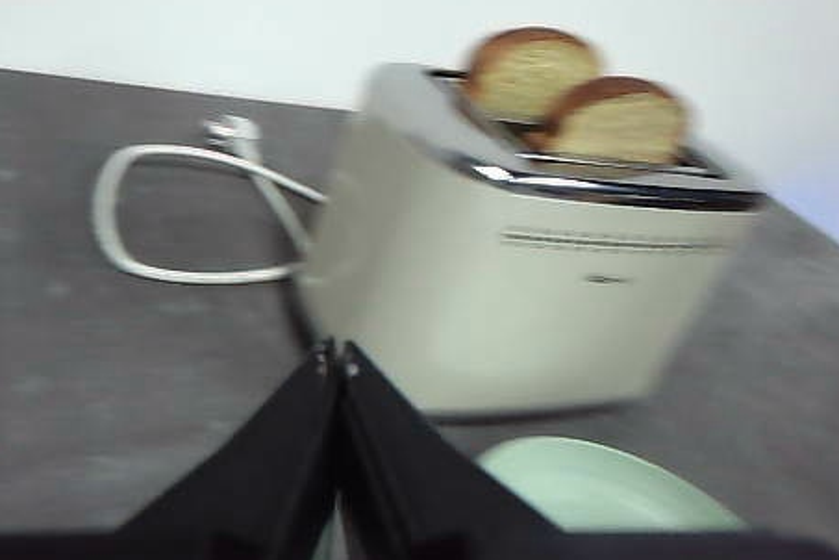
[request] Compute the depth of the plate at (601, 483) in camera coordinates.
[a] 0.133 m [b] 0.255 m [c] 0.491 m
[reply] c
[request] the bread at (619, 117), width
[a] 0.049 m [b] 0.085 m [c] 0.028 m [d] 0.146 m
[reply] a
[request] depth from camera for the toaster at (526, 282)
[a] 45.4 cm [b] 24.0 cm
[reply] a
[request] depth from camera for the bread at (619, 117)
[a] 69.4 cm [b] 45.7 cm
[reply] b
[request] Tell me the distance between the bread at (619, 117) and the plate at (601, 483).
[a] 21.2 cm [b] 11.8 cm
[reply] a
